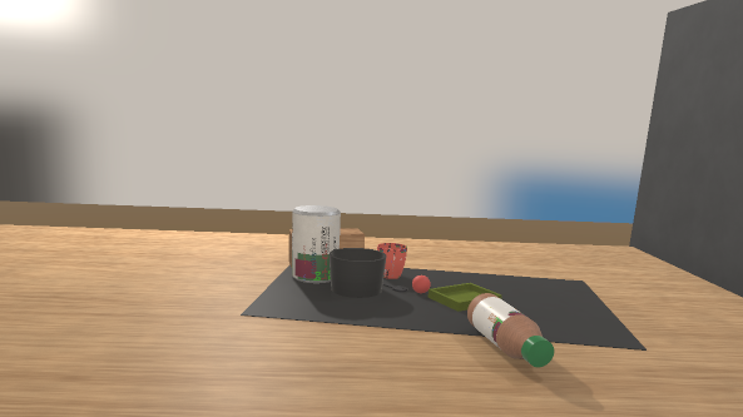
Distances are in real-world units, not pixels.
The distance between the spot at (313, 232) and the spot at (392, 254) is 0.133 meters.
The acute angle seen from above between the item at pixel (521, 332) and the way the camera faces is 15 degrees.
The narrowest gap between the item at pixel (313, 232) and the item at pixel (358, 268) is 0.008 meters.
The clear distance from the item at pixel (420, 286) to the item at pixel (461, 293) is 0.008 meters.
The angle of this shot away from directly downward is 81 degrees.
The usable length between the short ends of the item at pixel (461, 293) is 0.071 meters.
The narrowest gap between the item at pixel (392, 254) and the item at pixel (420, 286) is 0.059 meters.
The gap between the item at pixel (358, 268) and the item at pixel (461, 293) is 0.068 meters.
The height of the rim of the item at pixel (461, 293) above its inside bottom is 0.009 meters.
